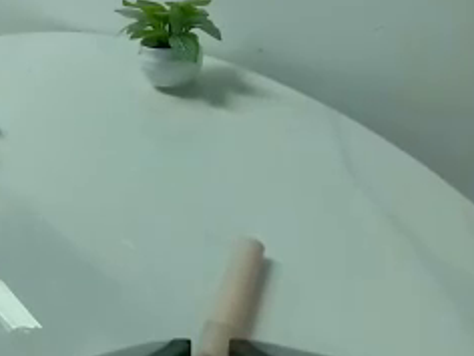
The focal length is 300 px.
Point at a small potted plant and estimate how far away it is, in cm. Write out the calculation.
Location: (165, 27)
Edge pixels: (168, 3), (170, 88)
Size in the image = √((170 - 168)² + (88 - 3)²) = 85 px
Actual size ≈ 7.3 cm
Depth = focal length × actual size / size in the image = 300 × 7.3 / 85 = 25.8 cm
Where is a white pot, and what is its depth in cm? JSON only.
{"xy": [165, 67], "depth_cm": 25.6}
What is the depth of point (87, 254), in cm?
16.5
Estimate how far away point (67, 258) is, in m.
0.163
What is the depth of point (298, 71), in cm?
27.9
